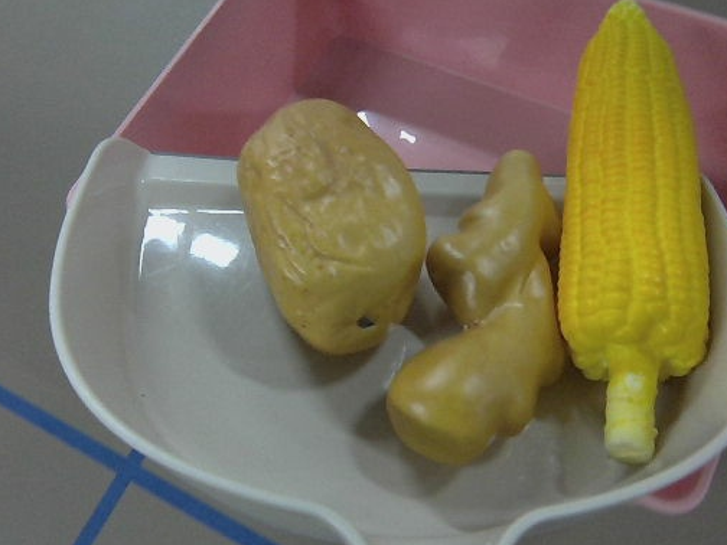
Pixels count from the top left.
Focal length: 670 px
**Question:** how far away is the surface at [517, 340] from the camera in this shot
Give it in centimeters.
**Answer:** 20.4 centimetres

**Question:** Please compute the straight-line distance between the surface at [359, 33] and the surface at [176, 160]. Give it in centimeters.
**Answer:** 27.6 centimetres

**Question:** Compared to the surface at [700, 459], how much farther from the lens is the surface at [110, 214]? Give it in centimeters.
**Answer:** 7.3 centimetres

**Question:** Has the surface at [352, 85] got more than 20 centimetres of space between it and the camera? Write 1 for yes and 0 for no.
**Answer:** 1

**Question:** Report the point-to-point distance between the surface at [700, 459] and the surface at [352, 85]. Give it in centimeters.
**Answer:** 37.4 centimetres

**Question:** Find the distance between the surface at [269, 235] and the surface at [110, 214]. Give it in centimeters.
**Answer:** 6.5 centimetres

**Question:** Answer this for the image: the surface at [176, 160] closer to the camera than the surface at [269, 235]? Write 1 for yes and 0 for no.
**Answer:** 0

